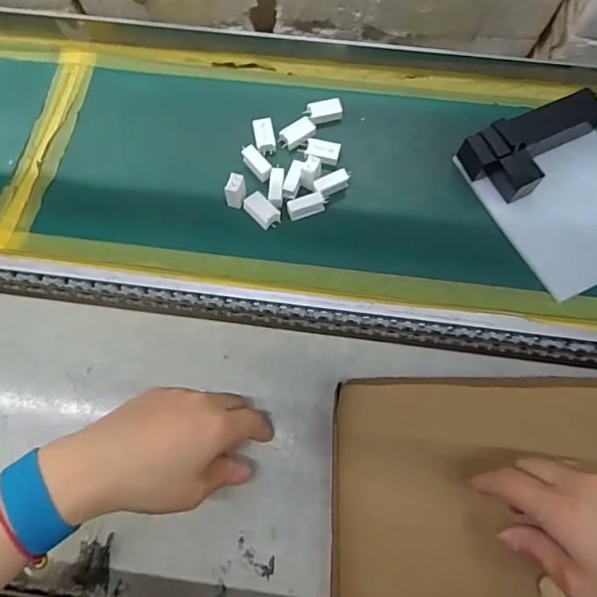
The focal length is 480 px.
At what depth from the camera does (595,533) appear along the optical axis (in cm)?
27.4

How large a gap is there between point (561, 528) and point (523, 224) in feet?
0.61

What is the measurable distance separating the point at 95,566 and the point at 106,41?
1.351 ft

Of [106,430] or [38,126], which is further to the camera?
[38,126]

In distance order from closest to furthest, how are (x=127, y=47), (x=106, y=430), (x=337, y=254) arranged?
(x=106, y=430)
(x=337, y=254)
(x=127, y=47)

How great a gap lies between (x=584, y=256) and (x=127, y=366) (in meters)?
0.37

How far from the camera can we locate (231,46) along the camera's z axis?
0.38 metres

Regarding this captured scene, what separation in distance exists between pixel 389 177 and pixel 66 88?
0.887 ft

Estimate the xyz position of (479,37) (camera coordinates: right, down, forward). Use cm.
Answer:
(18.1, -26.1, 44.0)

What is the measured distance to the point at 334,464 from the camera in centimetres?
40.1

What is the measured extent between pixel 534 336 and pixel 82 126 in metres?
0.37

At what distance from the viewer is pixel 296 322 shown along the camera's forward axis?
0.36 metres

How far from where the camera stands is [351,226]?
339 mm

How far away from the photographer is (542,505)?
29.5 cm

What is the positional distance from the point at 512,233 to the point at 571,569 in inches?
7.91

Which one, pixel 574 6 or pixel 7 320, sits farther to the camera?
pixel 7 320

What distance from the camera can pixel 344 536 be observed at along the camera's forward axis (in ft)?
1.28

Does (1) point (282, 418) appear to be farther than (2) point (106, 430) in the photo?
Yes

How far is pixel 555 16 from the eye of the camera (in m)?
0.41

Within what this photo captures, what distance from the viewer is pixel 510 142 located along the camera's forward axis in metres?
0.32

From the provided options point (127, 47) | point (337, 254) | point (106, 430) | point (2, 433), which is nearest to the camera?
point (106, 430)

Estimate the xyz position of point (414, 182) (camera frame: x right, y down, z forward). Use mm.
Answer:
(88, -89, 348)

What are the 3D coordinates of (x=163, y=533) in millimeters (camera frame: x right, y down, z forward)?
(-105, 178, 402)
